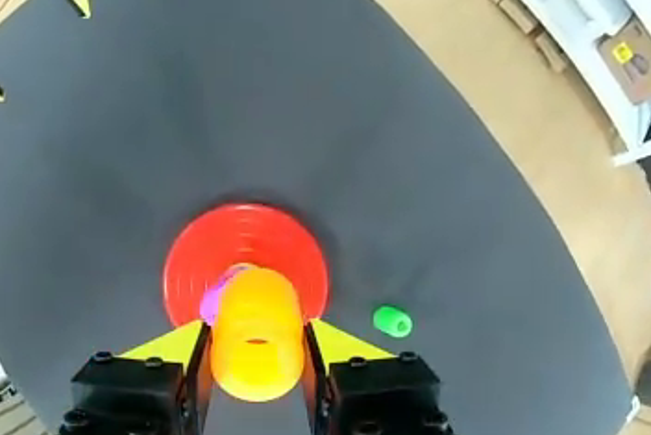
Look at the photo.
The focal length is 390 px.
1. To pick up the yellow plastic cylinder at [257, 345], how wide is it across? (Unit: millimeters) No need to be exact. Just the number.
26
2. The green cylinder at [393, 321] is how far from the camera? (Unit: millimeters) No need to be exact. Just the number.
355
